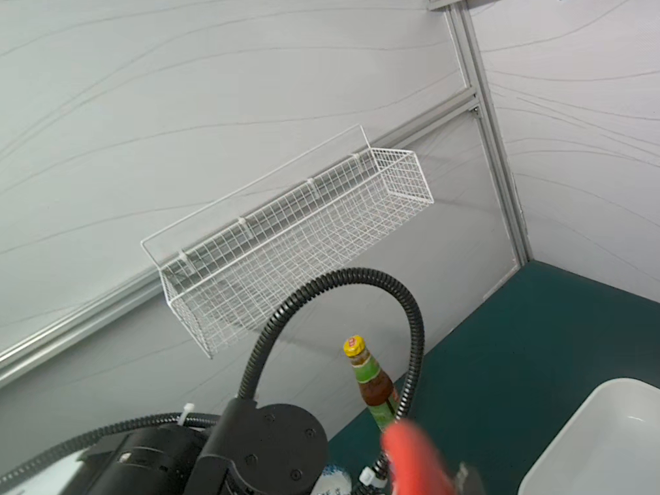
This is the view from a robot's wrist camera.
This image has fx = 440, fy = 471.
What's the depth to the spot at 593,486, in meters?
0.513 meters.

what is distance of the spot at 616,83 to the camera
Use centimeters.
56.9 centimeters.

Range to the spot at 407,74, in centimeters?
79.1 centimeters.

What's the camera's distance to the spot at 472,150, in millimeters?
879 millimeters.

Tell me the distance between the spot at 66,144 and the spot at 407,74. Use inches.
20.0 inches.

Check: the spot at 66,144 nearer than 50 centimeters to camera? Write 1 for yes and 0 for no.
0

